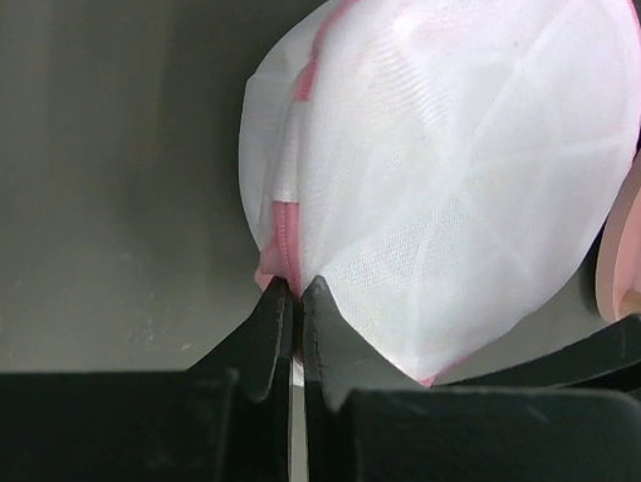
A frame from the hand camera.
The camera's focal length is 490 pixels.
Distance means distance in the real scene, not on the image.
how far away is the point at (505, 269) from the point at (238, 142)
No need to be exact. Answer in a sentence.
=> The point at (505, 269) lies at a distance from the point at (238, 142) of about 12 centimeters.
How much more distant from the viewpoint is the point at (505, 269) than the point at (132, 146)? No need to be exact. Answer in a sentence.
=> In this image, the point at (505, 269) is behind the point at (132, 146) by roughly 3 centimeters.
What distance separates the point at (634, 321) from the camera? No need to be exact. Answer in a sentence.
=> Seen from the camera, the point at (634, 321) lies at a depth of 18 centimeters.
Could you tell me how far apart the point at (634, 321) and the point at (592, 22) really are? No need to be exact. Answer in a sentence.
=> The estimated distance from the point at (592, 22) to the point at (634, 321) is 11 centimeters.
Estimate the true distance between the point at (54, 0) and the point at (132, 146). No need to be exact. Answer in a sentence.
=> The real-world distance between the point at (54, 0) and the point at (132, 146) is approximately 5 centimeters.
